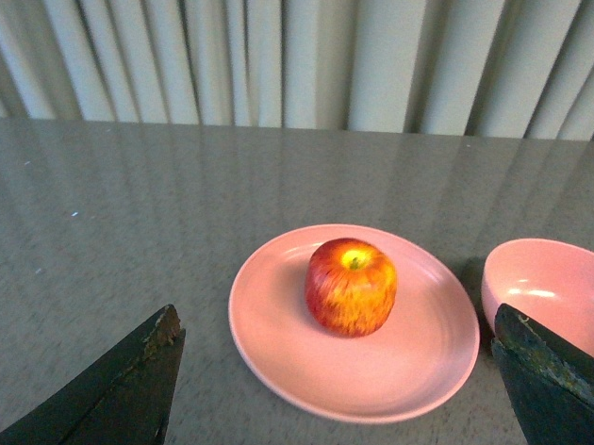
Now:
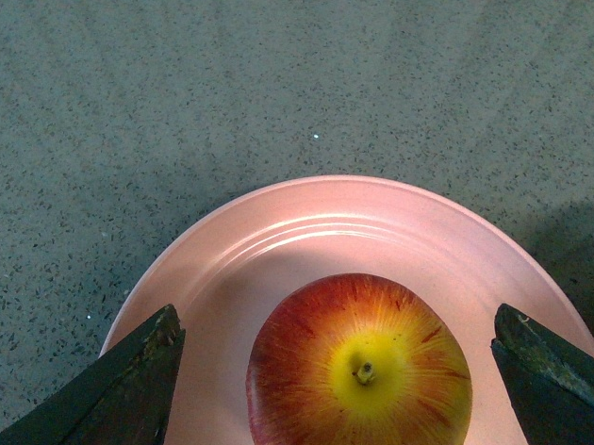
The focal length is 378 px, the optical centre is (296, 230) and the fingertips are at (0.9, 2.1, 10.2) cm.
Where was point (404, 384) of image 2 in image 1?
[368, 264]
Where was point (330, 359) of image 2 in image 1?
[342, 256]
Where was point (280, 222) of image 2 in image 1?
[316, 241]
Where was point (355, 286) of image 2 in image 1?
[351, 240]
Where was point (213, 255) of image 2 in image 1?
[282, 251]
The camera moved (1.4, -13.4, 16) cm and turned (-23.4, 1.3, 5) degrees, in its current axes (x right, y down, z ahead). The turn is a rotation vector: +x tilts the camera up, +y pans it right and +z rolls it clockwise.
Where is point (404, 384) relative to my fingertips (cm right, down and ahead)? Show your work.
Same point in image 1: (368, 264)
Lens distortion: small
With the camera's turn undone = (368, 264) rotated by (23.4, -1.3, -5) degrees = (358, 99)
Disparity in y = 99 − 384 = -285 px
Pixels from centre = 99 − 230 = -131 px
Depth = (focal length × move down − pixels from centre × move ahead) / disparity = (378 × (-13.4) − (-131) × 16) / (-285) = (-5065.2 − (-2096)) / (-285) = -2969.2 / (-285) = 10.4 cm
Right of the camera = (x − centre x) × depth / focal length = (404 − 296) × 10.4 / 378 = 3.0 cm
Down from the camera = (y − centre y) × depth / focal length = (384 − 230) × 10.4 / 378 = 4.2 cm
Offset = (right, down, depth) − fingertips = (3.0, 4.2, 10.4) − (0.9, 2.1, 10.2) = (2.1, 2.1, 0.2) cm
If I closed now, would that point be between the fingertips? no
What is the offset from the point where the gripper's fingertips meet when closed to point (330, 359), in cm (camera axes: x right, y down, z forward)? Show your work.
Same point in image 1: (342, 256)
Lens distortion: small
With the camera's turn undone = (342, 256) rotated by (23.4, -1.3, -5) degrees = (331, 93)
Disparity in y = 93 − 359 = -266 px
Pixels from centre = 93 − 230 = -137 px
Depth = (focal length × move down − pixels from centre × move ahead) / disparity = (378 × (-13.4) − (-137) × 16) / (-266) = (-5065.2 − (-2192)) / (-266) = -2873.2 / (-266) = 10.8 cm
Right of the camera = (x − centre x) × depth / focal length = (330 − 296) × 10.8 / 378 = 1.0 cm
Down from the camera = (y − centre y) × depth / focal length = (359 − 230) × 10.8 / 378 = 3.7 cm
Offset = (right, down, depth) − fingertips = (1.0, 3.7, 10.8) − (0.9, 2.1, 10.2) = (0.1, 1.6, 0.6) cm
If I closed now, would that point be between the fingertips? maybe
